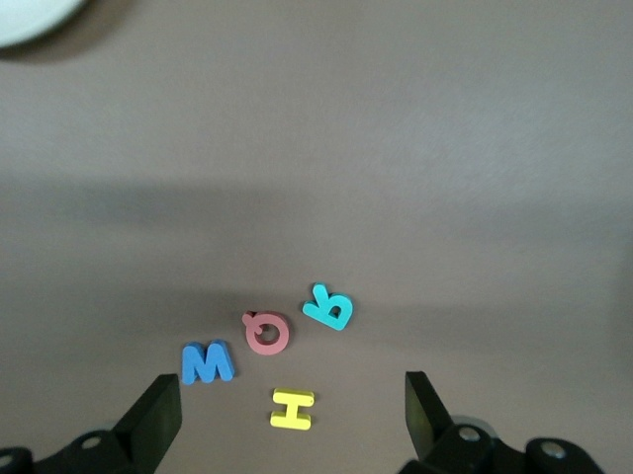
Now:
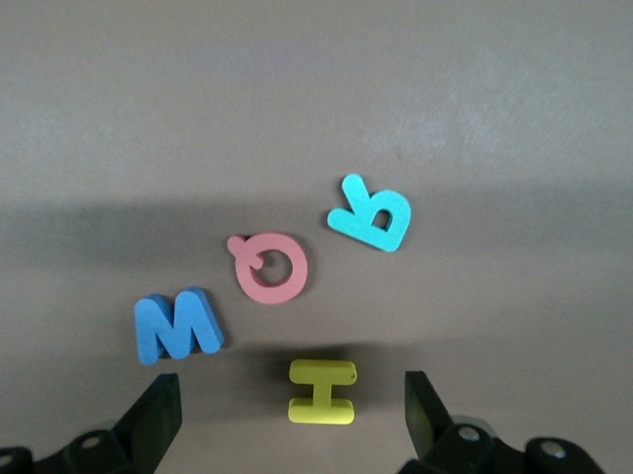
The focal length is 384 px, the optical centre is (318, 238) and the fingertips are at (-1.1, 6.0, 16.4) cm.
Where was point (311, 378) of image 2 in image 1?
[286, 400]
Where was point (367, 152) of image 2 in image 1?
[329, 269]
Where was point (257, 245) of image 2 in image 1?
[259, 320]
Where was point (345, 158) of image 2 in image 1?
[315, 271]
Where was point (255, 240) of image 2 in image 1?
[258, 317]
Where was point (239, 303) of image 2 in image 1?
[247, 352]
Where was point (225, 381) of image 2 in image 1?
[234, 399]
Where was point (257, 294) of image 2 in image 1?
[257, 348]
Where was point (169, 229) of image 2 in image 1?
[207, 304]
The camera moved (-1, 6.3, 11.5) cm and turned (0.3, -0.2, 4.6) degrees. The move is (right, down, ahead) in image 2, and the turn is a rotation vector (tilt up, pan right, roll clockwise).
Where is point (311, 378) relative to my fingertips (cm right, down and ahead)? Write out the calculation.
Match in image 1: (286, 400)
Lens distortion: small, but the parallax is too slight for a reliable depth
Depth by eye ~ 17.9 cm
Right of the camera = (x - centre x) * depth / focal length = (311 - 318) * 17.9 / 384 = -0.3 cm
Down from the camera = (y - centre y) * depth / focal length = (378 - 238) * 17.9 / 384 = 6.5 cm
From the fingertips = (right, down, depth) - fingertips = (-0.3, 6.5, 17.9) - (-1.1, 6.0, 16.4) = (0.8, 0.5, 1.5) cm
Would closing now pinch that exact spot? maybe
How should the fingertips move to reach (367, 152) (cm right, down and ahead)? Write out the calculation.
Match in image 1: (329, 269)
Lens distortion: small
Corrected for the turn = (329, 269) rotated by (-0.3, 0.2, -4.6) degrees = (333, 270)
Parallax in y = 270 - 152 = 118 px
Pixels from centre = 270 - 238 = 32 px
Depth = (focal length * move down - pixels from centre * move ahead) / parallax = (384 * 6.3 - 32 * 11.5) / 118 = (2419.2 - 368) / 118 = 2051.2 / 118 = 17.4 cm
Right of the camera = (x - centre x) * depth / focal length = (367 - 318) * 17.4 / 384 = 2.2 cm
Down from the camera = (y - centre y) * depth / focal length = (152 - 238) * 17.4 / 384 = -3.9 cm
From the fingertips = (right, down, depth) - fingertips = (2.2, -3.9, 17.4) - (-1.1, 6.0, 16.4) = (3.3, -9.9, 1.0) cm
Would closing now pinch that exact spot? no
